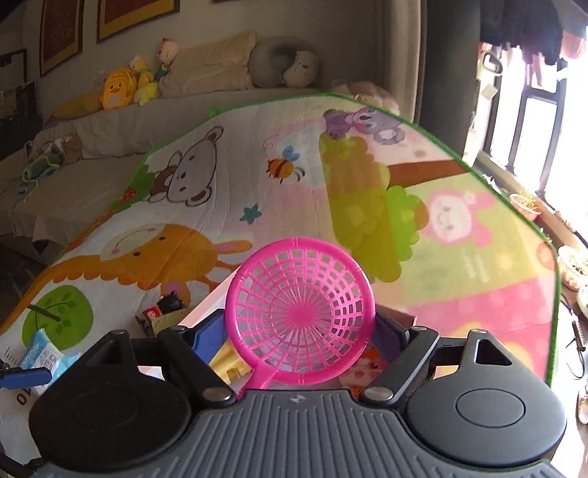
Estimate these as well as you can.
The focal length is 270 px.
Work out how far the pink plastic strainer at [300, 316] is from the camera's viewpoint.
1. 8.6 inches
2. 5.2 inches
Answer:
2
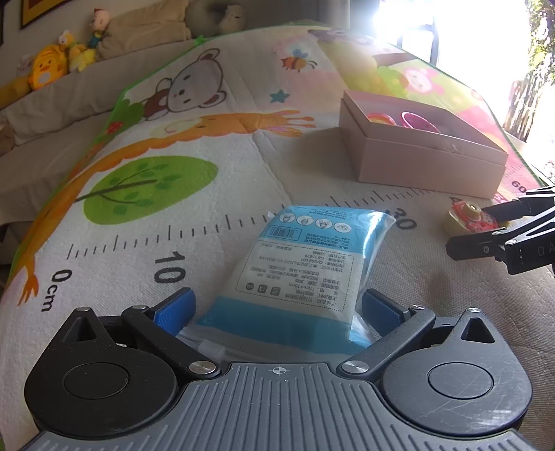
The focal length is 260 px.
Work out how far the printed play mat at [173, 180] is from the camera's viewpoint.
1. 39.8 inches
2. 10.5 inches
3. 25.5 inches
4. 16.4 inches
Answer:
2
